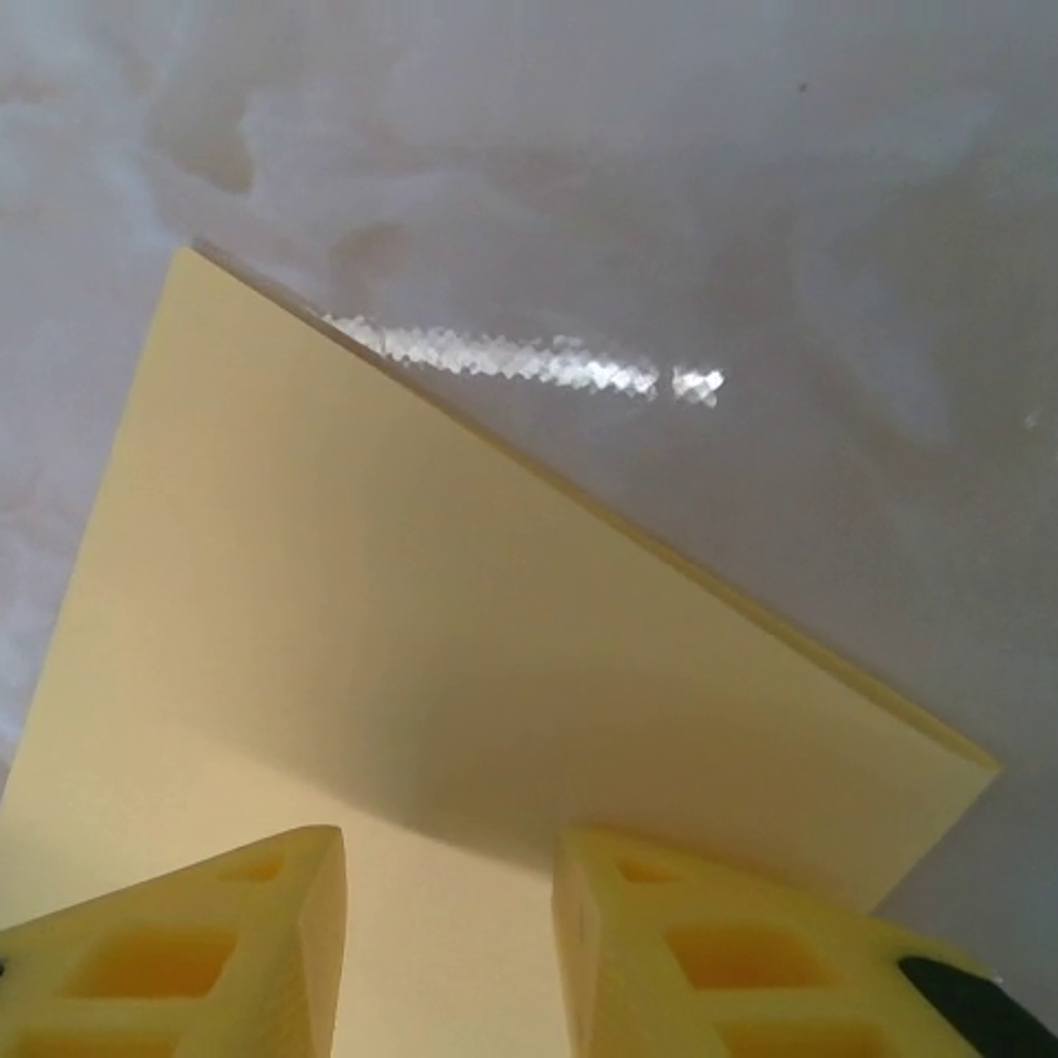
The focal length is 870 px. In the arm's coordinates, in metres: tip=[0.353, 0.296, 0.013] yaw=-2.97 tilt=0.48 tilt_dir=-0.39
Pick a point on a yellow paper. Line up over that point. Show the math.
Yellow paper: pixel (342, 616)
Going straight down, the gripper lands at: (470, 844)
Error right in the picture ≈ -0.015 m
Error up in the picture ≈ 0.025 m
Picture right, in the arm's axes = (cos(yaw), sin(yaw)) = (cos(-2.97), sin(-2.97)) = (-0.985, -0.171)
Picture up, in the arm's axes = (-sin(yaw), cos(yaw)) = (0.171, -0.985)
Move = error right × picture right + error up × picture up = -0.015 × (-0.985, -0.171) + 0.025 × (0.171, -0.985) = (0.019, -0.022) m
Goal = tip + move = (0.353, 0.296) + (0.019, -0.022) = (0.372, 0.274) m
Distance to move = √(0.019² + (-0.022)²) = 0.029 m
Lined up already (within 0.02 m)? 0.029 ≥ 0.02, so no
